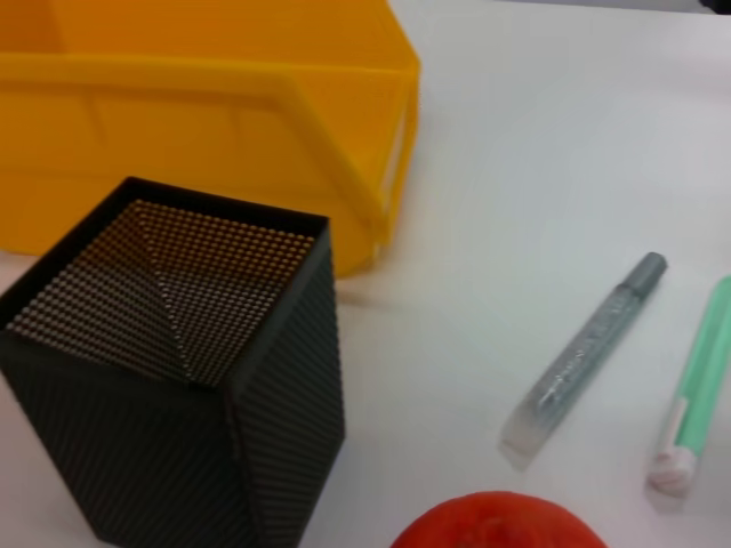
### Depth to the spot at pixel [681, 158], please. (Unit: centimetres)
approximately 42.0 cm

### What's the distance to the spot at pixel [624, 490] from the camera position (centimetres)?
approximately 25.7 cm

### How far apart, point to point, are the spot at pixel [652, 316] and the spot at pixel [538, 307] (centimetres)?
approximately 5.1 cm

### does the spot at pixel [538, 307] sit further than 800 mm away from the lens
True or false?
false

